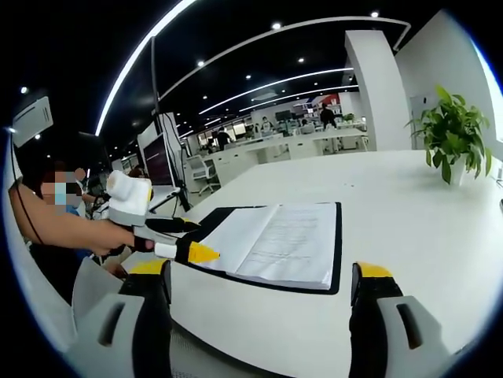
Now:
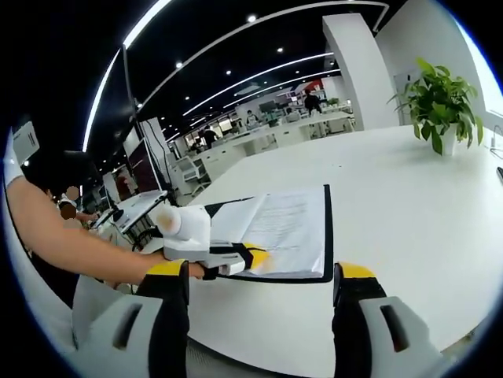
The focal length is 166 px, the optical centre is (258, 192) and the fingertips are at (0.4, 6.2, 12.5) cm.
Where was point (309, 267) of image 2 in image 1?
[319, 279]
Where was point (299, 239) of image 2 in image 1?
[310, 251]
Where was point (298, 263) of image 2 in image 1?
[308, 274]
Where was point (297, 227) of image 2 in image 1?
[308, 240]
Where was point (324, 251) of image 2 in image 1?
[333, 266]
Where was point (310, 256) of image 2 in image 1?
[319, 269]
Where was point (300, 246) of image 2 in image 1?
[311, 257]
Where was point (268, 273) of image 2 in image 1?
[279, 280]
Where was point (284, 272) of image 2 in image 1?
[294, 280]
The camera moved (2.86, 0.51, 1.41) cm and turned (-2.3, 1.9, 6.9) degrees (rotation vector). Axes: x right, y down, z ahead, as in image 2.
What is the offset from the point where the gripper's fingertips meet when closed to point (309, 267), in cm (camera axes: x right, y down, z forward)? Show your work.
Match in image 1: (319, 279)
Lens distortion: too large to triangulate
Depth by eye ≈ 23.0 cm
Right of the camera ≈ 8.0 cm
Down from the camera ≈ 11.7 cm
Offset = (right, down, depth) - fingertips = (8.0, 11.7, 23.0) - (0.4, 6.2, 12.5) = (7.6, 5.5, 10.5) cm
Would closing now pinch that exact spot? no
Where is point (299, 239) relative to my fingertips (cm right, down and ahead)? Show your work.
Match in image 1: (310, 251)
Lens distortion: too large to triangulate
Depth by eye ≈ 30.1 cm
Right of the camera ≈ 7.8 cm
Down from the camera ≈ 9.0 cm
Offset = (right, down, depth) - fingertips = (7.8, 9.0, 30.1) - (0.4, 6.2, 12.5) = (7.4, 2.8, 17.6) cm
Would closing now pinch that exact spot? no
